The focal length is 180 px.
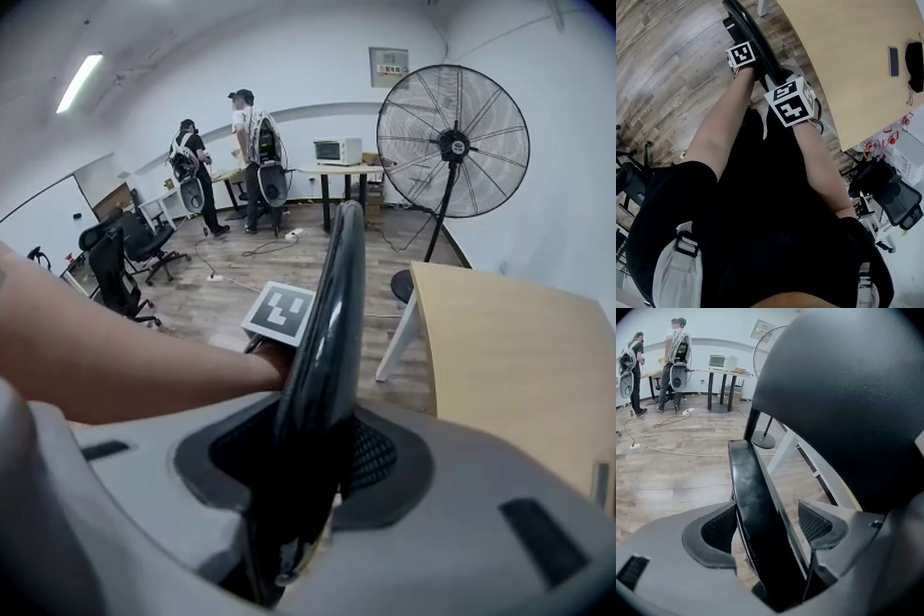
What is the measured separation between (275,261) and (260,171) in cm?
111.0

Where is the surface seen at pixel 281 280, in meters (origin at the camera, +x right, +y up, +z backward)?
(-0.238, 0.249, -1.644)

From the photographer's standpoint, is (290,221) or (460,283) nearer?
(460,283)

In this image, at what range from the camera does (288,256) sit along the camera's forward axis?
6.234ft

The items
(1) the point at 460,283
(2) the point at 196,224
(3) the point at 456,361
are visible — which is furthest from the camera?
(2) the point at 196,224

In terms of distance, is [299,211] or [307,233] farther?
[299,211]

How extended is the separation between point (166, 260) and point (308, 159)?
255.7 centimetres

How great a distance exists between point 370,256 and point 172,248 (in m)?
3.090

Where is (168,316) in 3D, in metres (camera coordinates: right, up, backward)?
(-1.374, -0.090, -1.539)

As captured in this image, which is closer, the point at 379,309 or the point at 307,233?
the point at 379,309

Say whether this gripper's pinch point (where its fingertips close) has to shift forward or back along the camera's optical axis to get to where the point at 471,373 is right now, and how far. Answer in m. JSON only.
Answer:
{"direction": "forward", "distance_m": 0.148}

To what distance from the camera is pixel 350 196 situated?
2145 millimetres

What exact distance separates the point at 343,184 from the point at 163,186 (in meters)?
3.757

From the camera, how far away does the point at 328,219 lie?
6.878ft

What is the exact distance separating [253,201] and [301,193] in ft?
3.494

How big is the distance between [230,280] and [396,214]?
2413mm

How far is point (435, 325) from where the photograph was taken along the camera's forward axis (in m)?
0.330

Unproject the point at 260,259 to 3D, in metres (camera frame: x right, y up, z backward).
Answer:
(-0.524, 0.538, -1.928)

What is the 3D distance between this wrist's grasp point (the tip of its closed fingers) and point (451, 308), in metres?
0.415

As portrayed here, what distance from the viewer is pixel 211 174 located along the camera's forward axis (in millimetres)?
2590

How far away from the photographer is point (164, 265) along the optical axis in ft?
6.630

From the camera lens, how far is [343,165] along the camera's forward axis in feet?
4.917

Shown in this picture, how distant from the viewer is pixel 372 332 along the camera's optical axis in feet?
3.922

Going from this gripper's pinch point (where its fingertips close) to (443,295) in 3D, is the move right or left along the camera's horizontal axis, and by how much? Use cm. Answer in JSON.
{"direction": "right", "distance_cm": 33.1}

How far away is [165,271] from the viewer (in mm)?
1991

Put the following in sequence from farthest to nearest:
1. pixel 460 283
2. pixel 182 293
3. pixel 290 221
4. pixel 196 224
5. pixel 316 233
pixel 196 224
pixel 290 221
pixel 316 233
pixel 182 293
pixel 460 283

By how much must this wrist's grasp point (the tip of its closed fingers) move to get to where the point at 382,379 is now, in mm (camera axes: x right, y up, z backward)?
(433, -359, -856)
